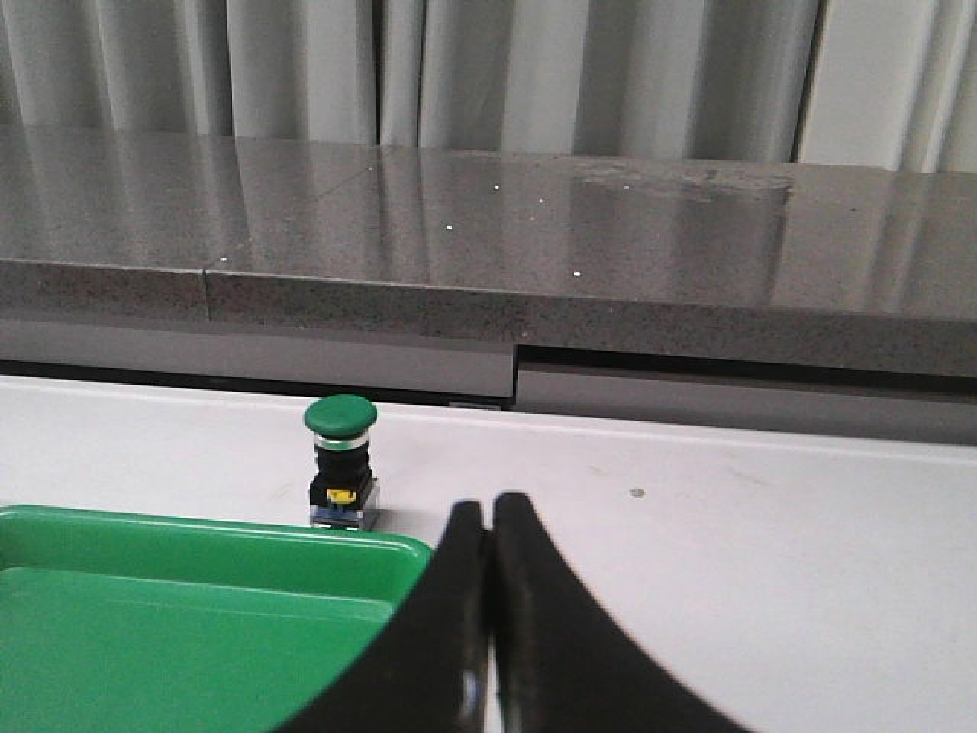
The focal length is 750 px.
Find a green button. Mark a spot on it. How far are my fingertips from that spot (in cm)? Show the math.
Where the fingertips would meet: pixel (503, 555), depth ≈ 11.7 cm
Green button: pixel (341, 416), depth ≈ 39.6 cm
Ahead = object depth - fingertip depth = 39.6 - 11.7 = 27.9 cm
Right of the fingertips ≈ -7.8 cm
Down from the fingertips ≈ 0.3 cm
Total distance = √(ahead² + right² + down²) = √(27.9² + (-7.8)² + 0.3²) = 29.0 cm
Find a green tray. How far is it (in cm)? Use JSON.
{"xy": [144, 622], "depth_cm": 35.9}
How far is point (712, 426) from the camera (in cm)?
55.5
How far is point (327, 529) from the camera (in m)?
0.384
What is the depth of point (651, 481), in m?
0.482
